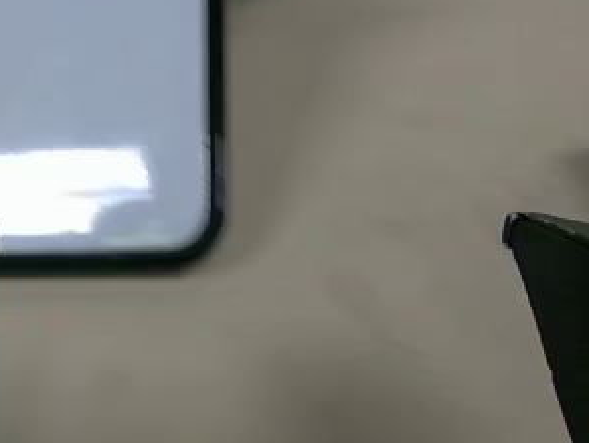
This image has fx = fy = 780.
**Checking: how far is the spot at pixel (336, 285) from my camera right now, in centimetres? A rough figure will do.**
The camera is 19cm from the spot at pixel (336, 285).

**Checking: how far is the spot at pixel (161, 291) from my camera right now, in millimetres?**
Close to 192mm.

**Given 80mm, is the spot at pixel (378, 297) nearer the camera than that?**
no

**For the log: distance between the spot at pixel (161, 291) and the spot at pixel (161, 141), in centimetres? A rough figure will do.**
About 4cm apart.

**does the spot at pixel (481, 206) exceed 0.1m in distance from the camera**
yes

